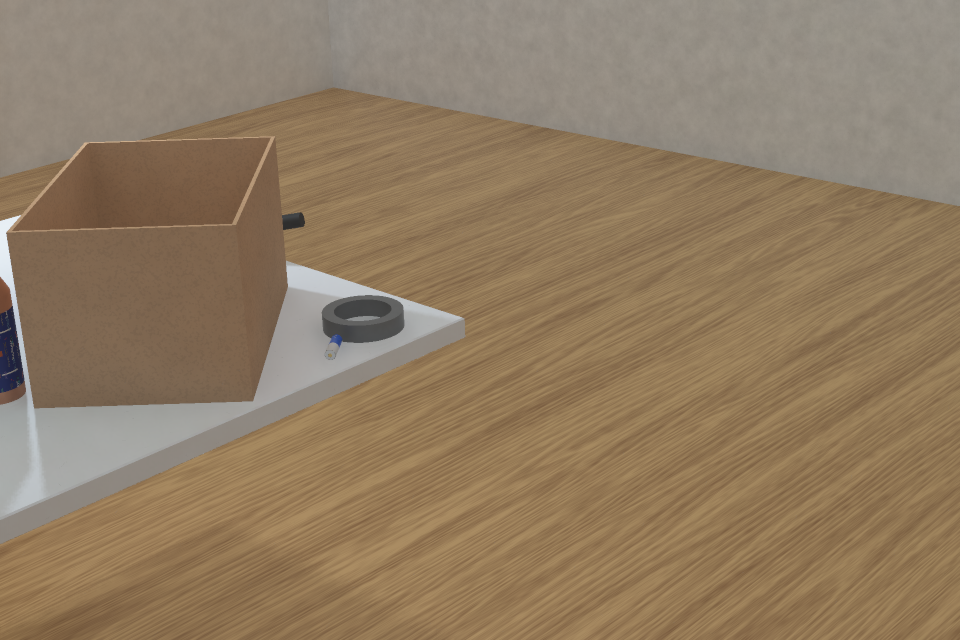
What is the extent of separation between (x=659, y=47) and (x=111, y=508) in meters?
3.05

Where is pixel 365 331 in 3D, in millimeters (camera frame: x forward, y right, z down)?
(1922, -147, 15)

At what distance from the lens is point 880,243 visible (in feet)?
15.02

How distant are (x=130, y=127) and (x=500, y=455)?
313.0 centimetres

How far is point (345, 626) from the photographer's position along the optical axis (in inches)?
108.15

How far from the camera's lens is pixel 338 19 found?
655.7 cm

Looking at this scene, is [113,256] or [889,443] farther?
[889,443]

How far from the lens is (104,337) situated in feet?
5.71

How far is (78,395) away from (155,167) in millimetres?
413

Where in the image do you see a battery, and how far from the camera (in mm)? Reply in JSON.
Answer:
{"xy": [333, 347], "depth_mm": 1881}

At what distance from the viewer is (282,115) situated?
626.9 centimetres

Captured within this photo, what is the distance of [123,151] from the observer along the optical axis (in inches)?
80.38

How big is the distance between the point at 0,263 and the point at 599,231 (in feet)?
9.02

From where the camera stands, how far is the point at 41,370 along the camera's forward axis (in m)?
1.75

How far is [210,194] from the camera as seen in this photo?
2.07m

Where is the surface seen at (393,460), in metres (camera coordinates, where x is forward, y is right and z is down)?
(3.350, -0.194, 0.315)

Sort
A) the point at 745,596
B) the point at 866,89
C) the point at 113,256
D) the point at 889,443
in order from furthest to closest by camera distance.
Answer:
the point at 866,89, the point at 889,443, the point at 745,596, the point at 113,256
